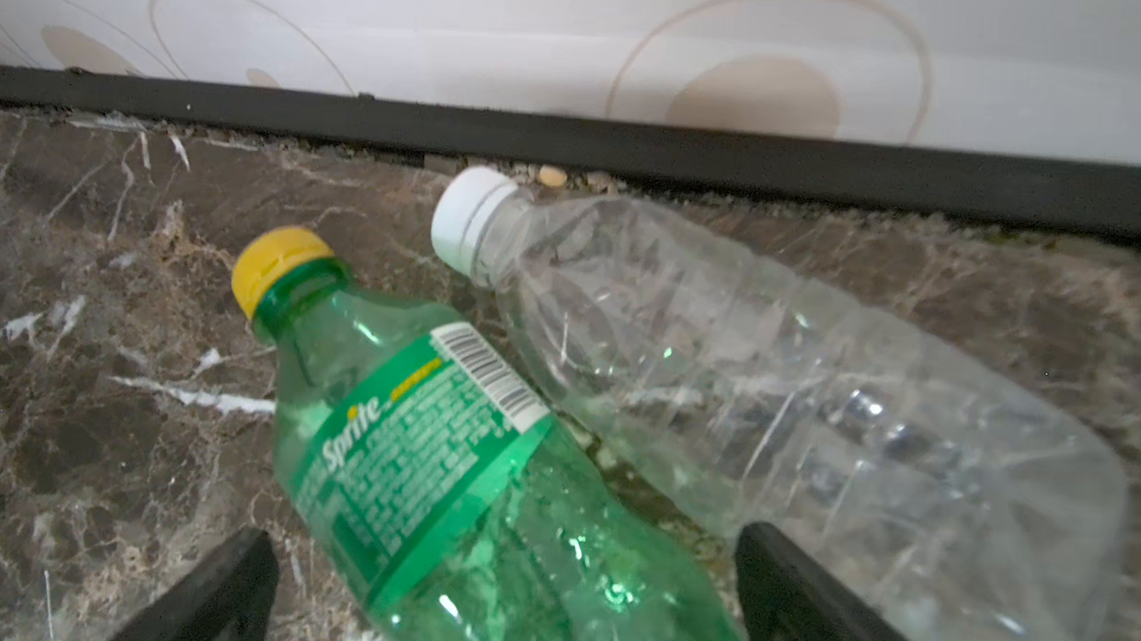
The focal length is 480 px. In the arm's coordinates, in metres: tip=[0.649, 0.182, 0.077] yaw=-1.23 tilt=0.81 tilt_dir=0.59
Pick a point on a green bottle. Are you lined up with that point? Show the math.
Green bottle: at (450, 483)
Spot straight below the gripper: (498, 551)
Offset right in the picture ≈ -0.009 m
Offset up in the picture ≈ 0.013 m
Picture right, in the arm's axes = (cos(yaw), sin(yaw)) = (cos(-1.23), sin(-1.23)) = (0.334, -0.942)
Picture up, in the arm's axes = (-sin(yaw), cos(yaw)) = (0.942, 0.334)
Move = offset right · picture right + offset up · picture up = -0.009 · (0.334, -0.942) + 0.013 · (0.942, 0.334) = (0.009, 0.013) m
Target = tip + move = (0.649, 0.182) + (0.009, 0.013) = (0.658, 0.195) m
Distance to move = √(0.009² + 0.013²) = 0.016 m
Lined up (within 0.02 m)? 0.016 < 0.02, so yes
